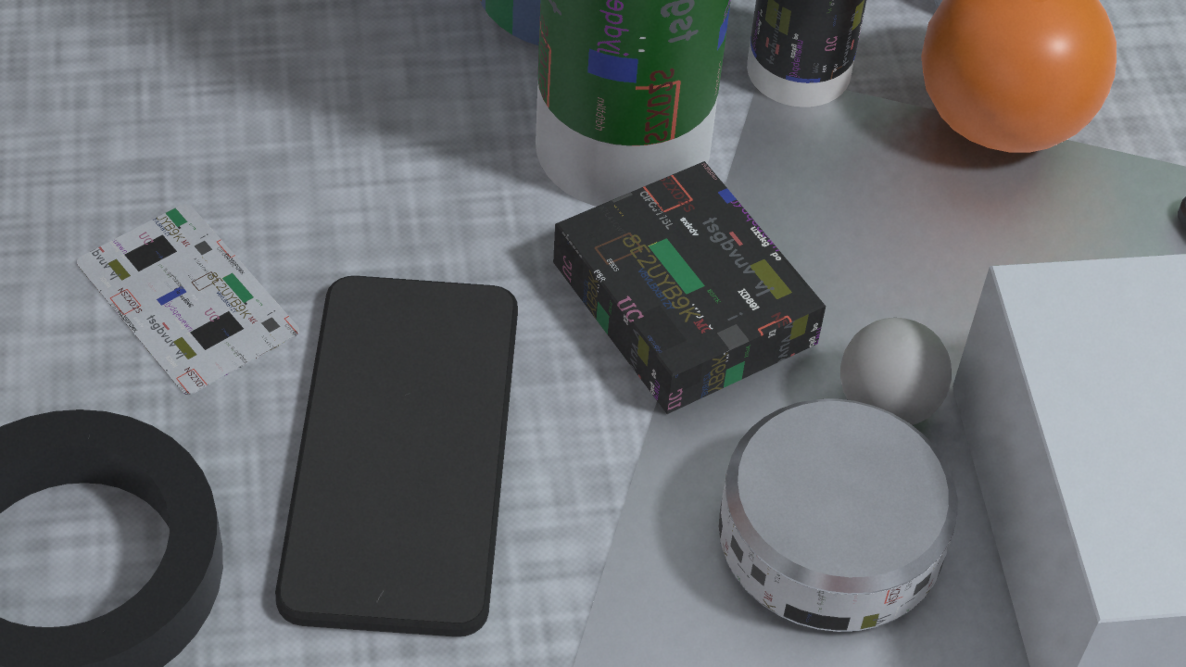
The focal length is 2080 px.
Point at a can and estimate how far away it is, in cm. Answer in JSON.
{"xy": [837, 514], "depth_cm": 74.9}
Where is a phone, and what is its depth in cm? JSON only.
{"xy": [400, 459], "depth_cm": 78.8}
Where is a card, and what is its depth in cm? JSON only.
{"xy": [187, 298], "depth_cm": 84.0}
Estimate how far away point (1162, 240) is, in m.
0.88
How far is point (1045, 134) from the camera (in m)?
0.87
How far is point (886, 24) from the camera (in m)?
0.96
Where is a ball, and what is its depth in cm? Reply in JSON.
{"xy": [897, 369], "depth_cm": 78.6}
